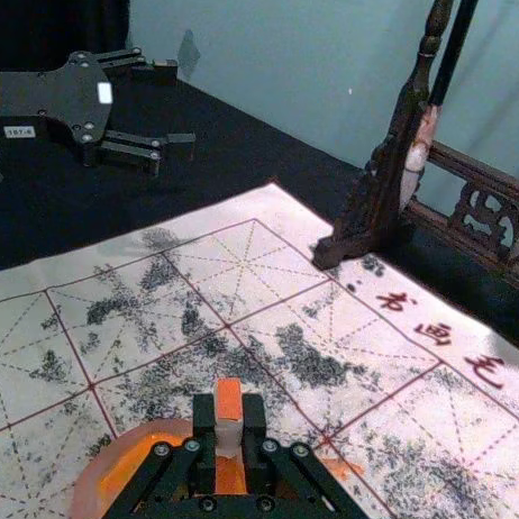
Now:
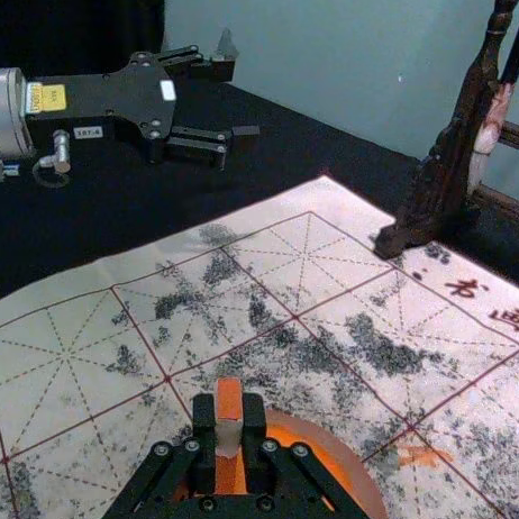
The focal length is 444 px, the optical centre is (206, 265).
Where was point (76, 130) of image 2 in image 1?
[7, 129]
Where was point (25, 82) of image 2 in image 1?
out of view
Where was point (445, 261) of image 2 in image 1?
[379, 273]
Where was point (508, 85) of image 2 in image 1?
[435, 107]
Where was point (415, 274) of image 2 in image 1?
[349, 286]
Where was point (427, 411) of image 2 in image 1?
[344, 424]
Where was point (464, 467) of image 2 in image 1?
[373, 480]
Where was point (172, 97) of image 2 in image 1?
[108, 100]
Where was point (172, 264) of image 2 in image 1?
[110, 268]
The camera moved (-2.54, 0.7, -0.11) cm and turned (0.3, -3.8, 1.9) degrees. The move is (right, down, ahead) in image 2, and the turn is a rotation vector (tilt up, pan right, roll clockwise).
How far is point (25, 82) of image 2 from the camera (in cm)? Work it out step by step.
Match in image 1: out of view, so can't triangulate
Depth by eye ≈ 28.5 cm
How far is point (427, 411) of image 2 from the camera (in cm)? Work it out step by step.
Match in image 1: (344, 424)
Lens distortion: small
Corrected for the turn = (344, 424) rotated by (-0.3, 3.8, -1.9) degrees = (383, 425)
Shift in x = 383 - 427 = -44 px
Pixels from centre = 383 - 206 = 177 px
Depth = (focal length · move right - pixels from centre · move ahead) / shift = (444 · (-2.54) - 177 · (-0.11)) / (-44) = (-1127.76 - (-19.47)) / (-44) = -1108.29 / (-44) = 25.2 cm
